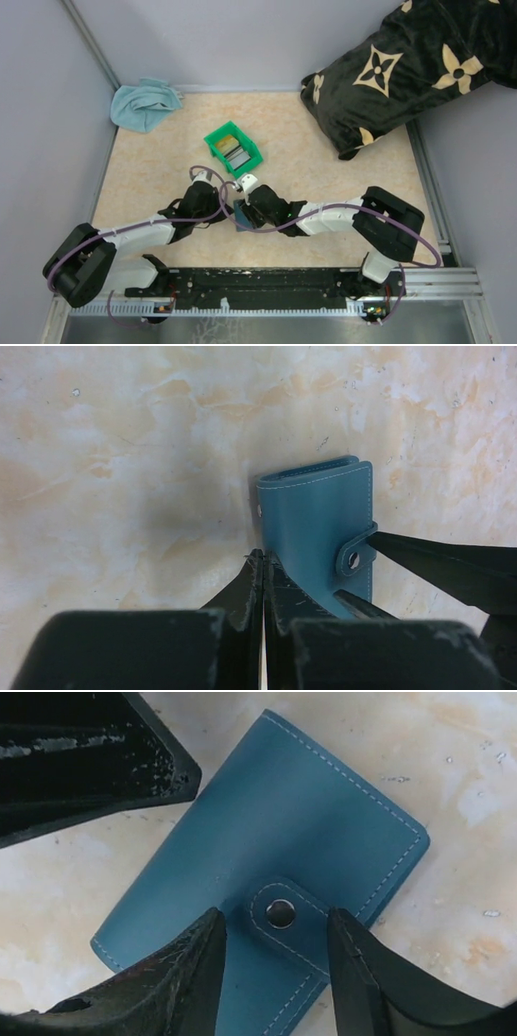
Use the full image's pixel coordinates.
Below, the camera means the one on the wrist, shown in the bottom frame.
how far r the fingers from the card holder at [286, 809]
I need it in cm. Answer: 3.7 cm
